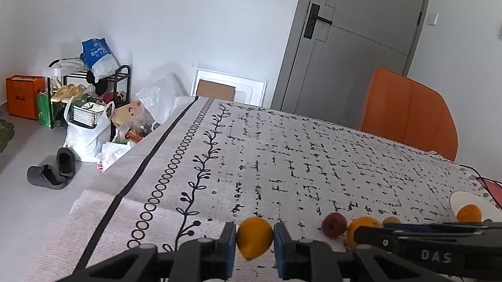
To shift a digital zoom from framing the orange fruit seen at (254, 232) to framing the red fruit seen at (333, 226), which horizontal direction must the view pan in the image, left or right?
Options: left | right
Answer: right
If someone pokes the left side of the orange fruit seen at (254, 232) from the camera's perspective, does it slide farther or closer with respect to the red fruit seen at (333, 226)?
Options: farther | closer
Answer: closer
